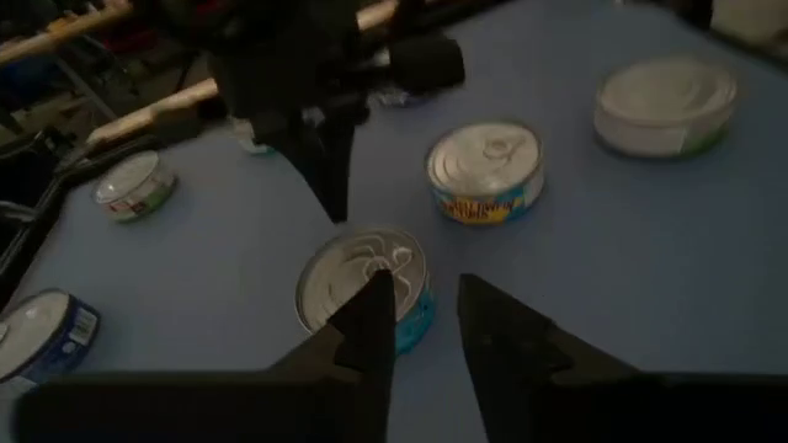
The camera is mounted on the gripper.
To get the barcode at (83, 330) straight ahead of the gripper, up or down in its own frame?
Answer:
down
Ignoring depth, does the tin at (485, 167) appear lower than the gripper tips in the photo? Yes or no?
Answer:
no
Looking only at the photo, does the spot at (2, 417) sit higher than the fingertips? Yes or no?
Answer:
no
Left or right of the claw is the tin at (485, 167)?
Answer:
right
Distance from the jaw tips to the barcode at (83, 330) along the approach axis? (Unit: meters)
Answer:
0.178 m
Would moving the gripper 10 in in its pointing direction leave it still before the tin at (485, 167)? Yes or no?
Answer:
no
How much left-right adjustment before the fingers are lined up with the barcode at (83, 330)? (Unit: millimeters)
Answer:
269 mm to the left
